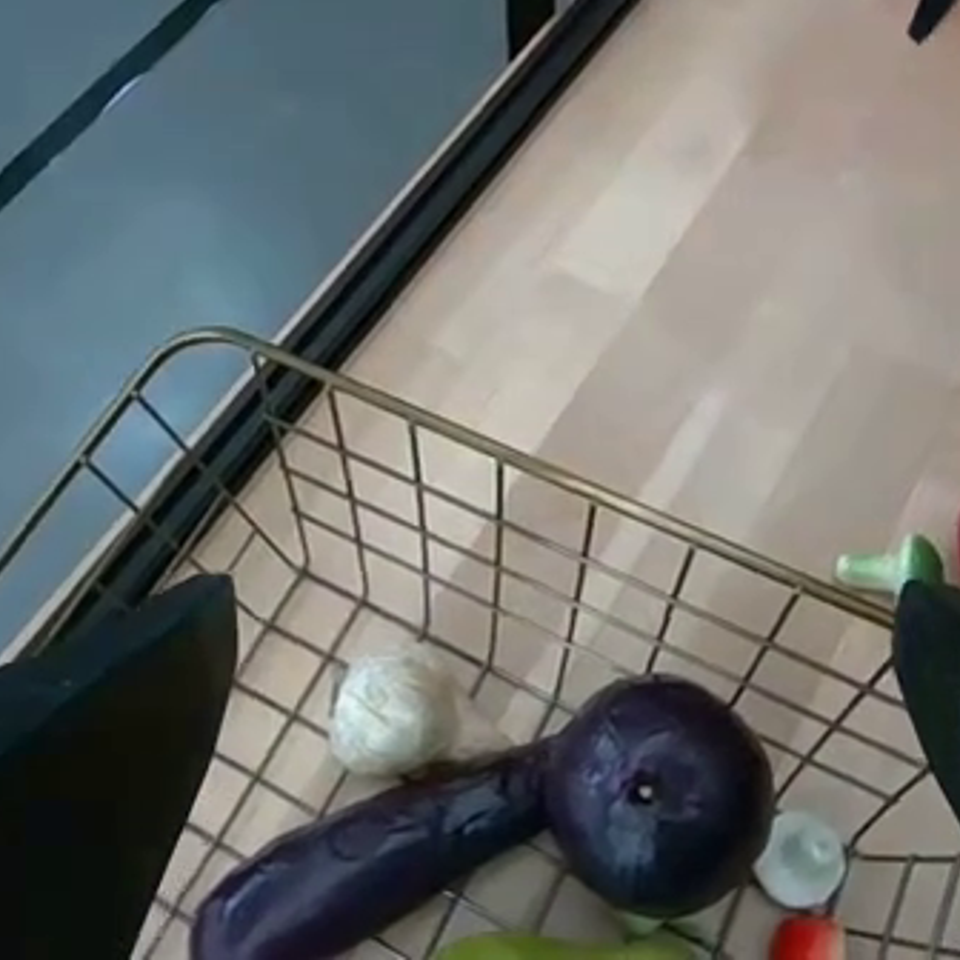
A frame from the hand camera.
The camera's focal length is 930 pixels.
The separation between the fingertips and the eggplant located at column 347, row 872 measures 218 millimetres.
Lining my fingers up with the purple round fruit takes a sideways move of 37 millimetres right.
Depth-wise, along the approach, the purple round fruit lies in front of the fingers by 122 millimetres.
